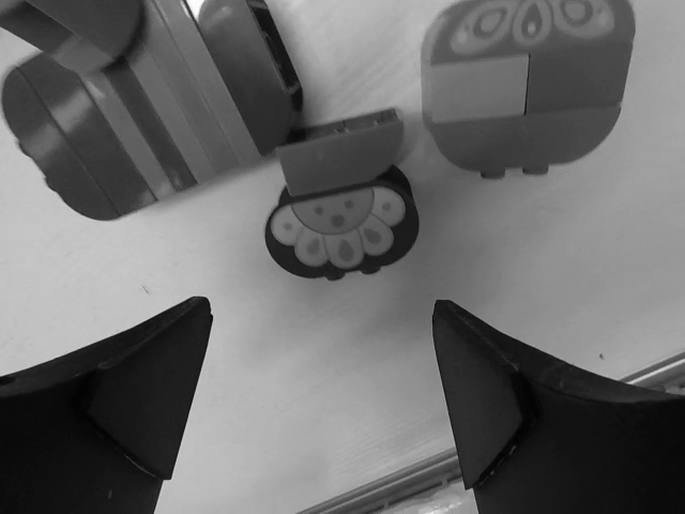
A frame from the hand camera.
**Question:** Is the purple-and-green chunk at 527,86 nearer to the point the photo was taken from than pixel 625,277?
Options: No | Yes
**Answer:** Yes

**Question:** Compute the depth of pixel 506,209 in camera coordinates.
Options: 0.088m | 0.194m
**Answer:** 0.194m

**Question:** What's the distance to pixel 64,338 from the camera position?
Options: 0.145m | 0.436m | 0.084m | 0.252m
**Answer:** 0.252m

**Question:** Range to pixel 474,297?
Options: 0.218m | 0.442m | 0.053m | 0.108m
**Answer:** 0.218m

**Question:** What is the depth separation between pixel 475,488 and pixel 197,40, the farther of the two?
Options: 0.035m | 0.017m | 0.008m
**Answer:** 0.035m

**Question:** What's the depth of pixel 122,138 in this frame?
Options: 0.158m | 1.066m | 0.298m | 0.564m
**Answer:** 0.158m

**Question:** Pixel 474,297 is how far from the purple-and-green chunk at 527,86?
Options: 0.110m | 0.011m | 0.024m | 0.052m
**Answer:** 0.110m

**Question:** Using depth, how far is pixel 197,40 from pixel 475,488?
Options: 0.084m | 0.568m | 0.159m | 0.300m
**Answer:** 0.159m

